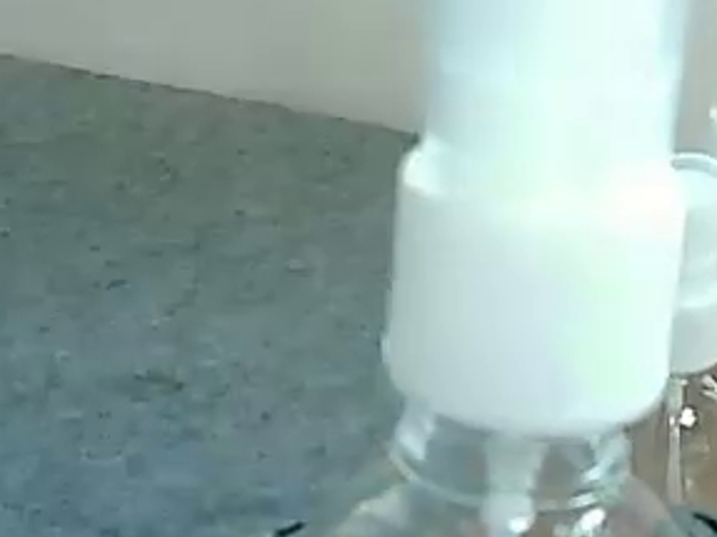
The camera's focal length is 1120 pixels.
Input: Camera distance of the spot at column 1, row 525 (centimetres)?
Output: 36.1 cm
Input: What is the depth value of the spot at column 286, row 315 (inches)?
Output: 17.1 in
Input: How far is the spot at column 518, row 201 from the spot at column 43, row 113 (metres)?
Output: 0.562 m
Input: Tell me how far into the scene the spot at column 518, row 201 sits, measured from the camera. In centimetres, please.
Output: 7.4 cm
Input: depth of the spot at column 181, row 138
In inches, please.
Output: 22.2 in
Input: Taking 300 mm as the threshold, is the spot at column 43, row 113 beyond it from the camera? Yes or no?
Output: yes
